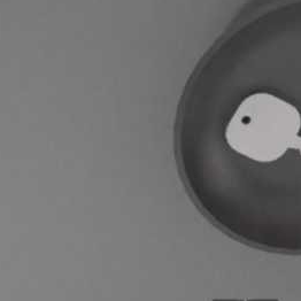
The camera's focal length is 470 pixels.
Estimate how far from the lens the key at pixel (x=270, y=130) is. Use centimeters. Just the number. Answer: 19.8
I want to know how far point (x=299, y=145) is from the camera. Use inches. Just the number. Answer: 7.9
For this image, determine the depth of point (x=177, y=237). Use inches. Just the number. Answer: 9.0
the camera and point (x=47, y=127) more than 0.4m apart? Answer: no
